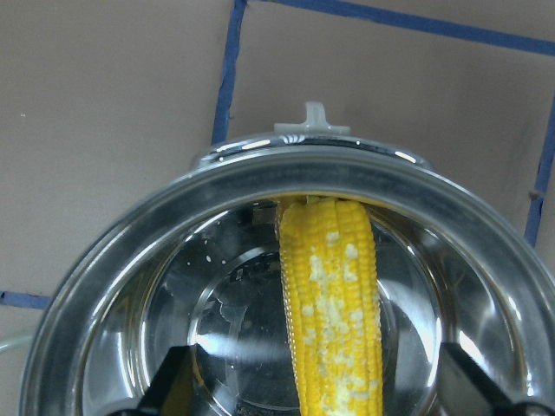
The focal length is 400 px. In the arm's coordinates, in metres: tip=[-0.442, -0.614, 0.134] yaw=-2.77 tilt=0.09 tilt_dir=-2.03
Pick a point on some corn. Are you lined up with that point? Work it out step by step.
Corn: pixel (326, 240)
Where the gripper would land: (300, 321)
Offset right in the picture ≈ 0.012 m
Offset up in the picture ≈ 0.040 m
Picture right, in the arm's axes = (cos(yaw), sin(yaw)) = (cos(-2.77), sin(-2.77)) = (-0.932, -0.363)
Picture up, in the arm's axes = (-sin(yaw), cos(yaw)) = (0.363, -0.932)
Move = offset right × picture right + offset up × picture up = 0.012 × (-0.932, -0.363) + 0.040 × (0.363, -0.932) = (0.003, -0.042) m
Target = tip + move = (-0.442, -0.614) + (0.003, -0.042) = (-0.439, -0.656) m
Length of the move = √(0.003² + (-0.042)²) = 0.042 m
Lined up (within 0.02 m)? 0.042 ≥ 0.02, so no
